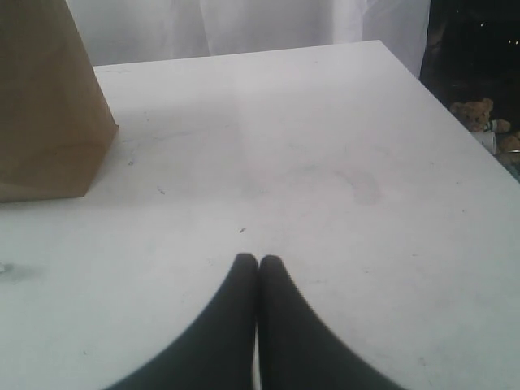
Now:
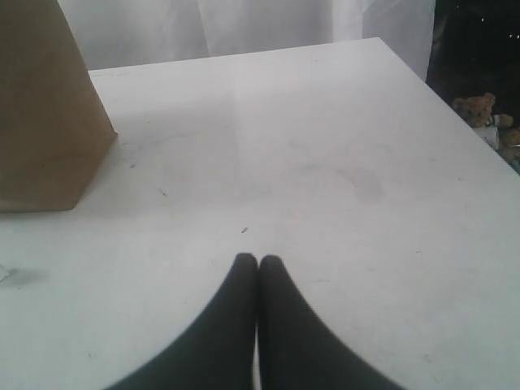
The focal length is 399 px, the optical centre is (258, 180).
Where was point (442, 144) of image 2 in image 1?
[440, 148]
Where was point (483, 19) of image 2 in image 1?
[482, 24]
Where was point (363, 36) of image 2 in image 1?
[363, 38]
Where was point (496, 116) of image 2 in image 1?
[494, 121]
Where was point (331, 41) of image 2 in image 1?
[332, 42]
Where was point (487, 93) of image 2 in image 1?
[485, 99]
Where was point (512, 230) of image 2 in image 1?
[508, 235]
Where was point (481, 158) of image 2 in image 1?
[479, 162]
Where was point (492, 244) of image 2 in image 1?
[489, 249]
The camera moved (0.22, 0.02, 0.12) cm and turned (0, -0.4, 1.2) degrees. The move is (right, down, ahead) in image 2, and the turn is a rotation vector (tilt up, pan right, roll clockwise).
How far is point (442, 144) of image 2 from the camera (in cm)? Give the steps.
Same point in image 1: (440, 148)
Lens distortion: small
With the camera's turn undone = (440, 148) rotated by (0, 0.4, -1.2) degrees = (443, 144)
Disparity in x = 443 - 442 = 1 px, too small to triangulate
Estimated depth ~ 42.4 cm
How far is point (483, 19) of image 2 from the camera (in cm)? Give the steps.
Same point in image 1: (482, 24)
Lens distortion: small
With the camera's turn undone = (482, 24) rotated by (0, 0.4, -1.2) degrees = (482, 19)
Disparity in x = 482 - 483 = -1 px, too small to triangulate
Estimated depth ~ 182.8 cm
